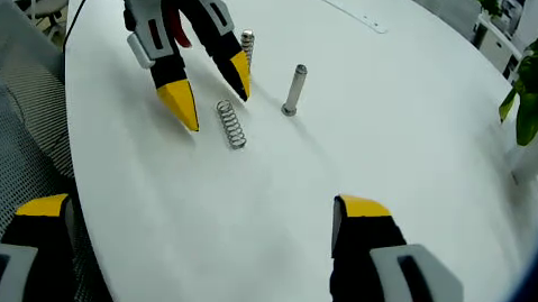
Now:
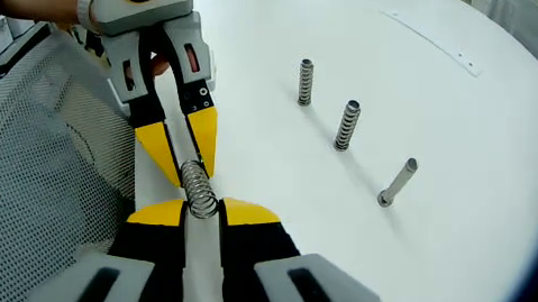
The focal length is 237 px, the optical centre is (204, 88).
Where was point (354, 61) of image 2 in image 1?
[259, 18]
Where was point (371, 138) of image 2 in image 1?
[272, 71]
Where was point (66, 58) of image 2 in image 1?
[8, 19]
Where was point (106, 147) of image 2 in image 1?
[39, 98]
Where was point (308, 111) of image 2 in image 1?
hidden
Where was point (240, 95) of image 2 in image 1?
hidden
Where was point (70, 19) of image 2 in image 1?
moved
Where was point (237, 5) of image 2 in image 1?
out of view
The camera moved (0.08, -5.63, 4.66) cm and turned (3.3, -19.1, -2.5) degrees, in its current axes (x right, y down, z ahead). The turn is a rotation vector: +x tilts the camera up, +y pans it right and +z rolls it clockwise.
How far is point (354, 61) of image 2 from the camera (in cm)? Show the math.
Match in image 1: (259, 18)
Lens distortion: too large to triangulate
Estimated depth ≈ 31.9 cm
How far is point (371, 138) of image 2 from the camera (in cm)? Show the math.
Match in image 1: (272, 71)
Lens distortion: too large to triangulate
Estimated depth ≈ 21.1 cm
